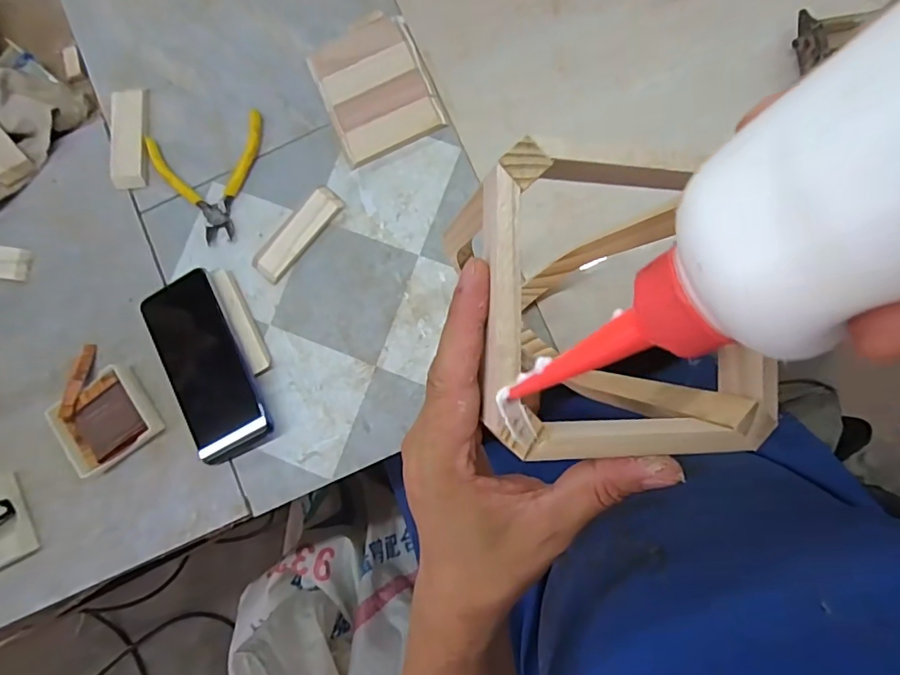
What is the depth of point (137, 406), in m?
0.452
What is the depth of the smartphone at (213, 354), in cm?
46.9
